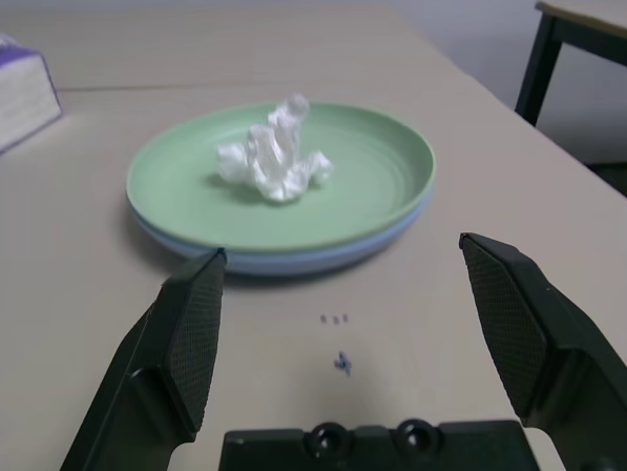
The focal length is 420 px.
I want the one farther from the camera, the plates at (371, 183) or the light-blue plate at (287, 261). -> plates
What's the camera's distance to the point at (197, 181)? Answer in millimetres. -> 293
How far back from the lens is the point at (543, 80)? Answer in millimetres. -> 1008
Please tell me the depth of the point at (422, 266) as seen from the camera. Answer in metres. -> 0.239
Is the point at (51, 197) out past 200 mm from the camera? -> Yes
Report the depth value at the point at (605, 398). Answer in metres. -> 0.071
